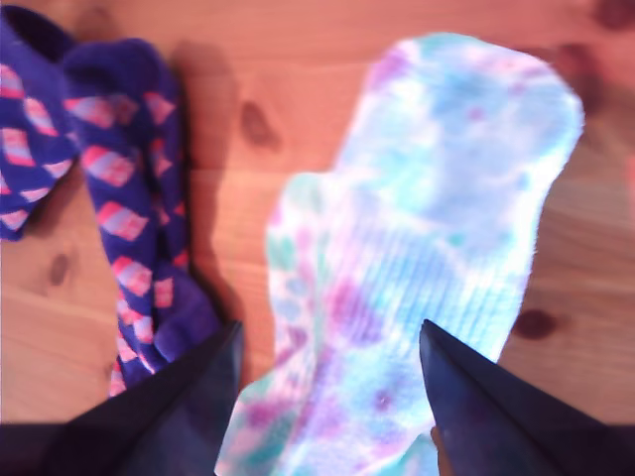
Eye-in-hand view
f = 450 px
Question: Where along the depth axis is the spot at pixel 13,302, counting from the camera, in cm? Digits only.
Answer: 33.0

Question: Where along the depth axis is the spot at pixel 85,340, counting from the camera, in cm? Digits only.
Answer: 29.2

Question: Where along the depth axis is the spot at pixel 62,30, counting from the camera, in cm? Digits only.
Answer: 24.8

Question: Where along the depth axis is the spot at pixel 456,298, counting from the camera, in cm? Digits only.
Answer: 15.0

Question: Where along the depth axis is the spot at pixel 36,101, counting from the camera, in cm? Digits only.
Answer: 25.0

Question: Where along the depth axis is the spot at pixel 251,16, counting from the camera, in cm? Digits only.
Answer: 20.7

